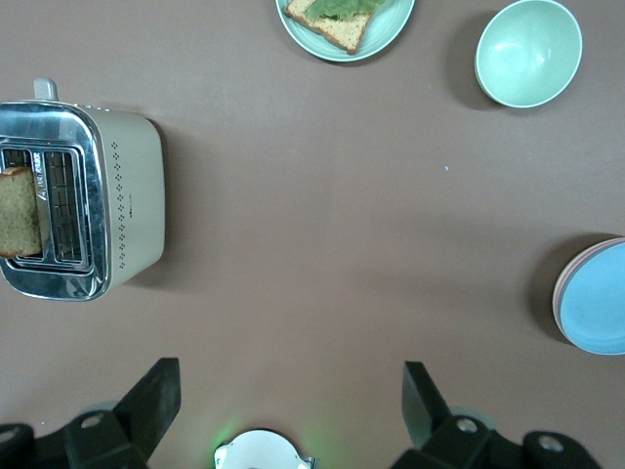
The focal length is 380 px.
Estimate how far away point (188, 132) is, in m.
0.606
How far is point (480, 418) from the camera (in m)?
0.678
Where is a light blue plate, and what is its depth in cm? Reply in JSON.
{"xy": [589, 293], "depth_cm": 58.9}
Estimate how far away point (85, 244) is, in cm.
47.7
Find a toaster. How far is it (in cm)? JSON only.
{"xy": [94, 158], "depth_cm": 45.0}
